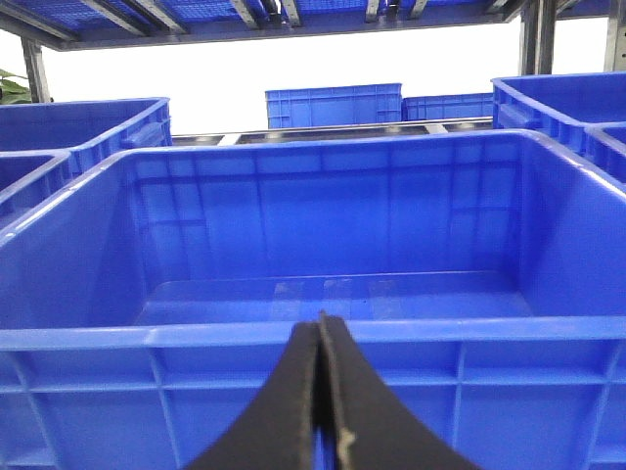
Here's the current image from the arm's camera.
how far is it the surface at x=451, y=264 to the surface at x=24, y=357 Answer: 41.5 centimetres
Of the surface at x=24, y=357 and the surface at x=38, y=29, which lies nearer to the camera? Answer: The surface at x=24, y=357
How far into the scene is the surface at x=42, y=156, counting from the camera? Answer: 50.1 centimetres
Tell me how far into the scene the surface at x=603, y=382 sits, measured from the camera. Answer: 21.0 centimetres
What's the distance to the surface at x=97, y=273 from the camera position? Answer: 42.5 centimetres
Pick the nearer of the surface at x=4, y=309 and the surface at x=451, y=264. Answer: The surface at x=4, y=309
What distance separates the surface at x=4, y=309 from the surface at x=603, y=382? Answer: 33.8 centimetres
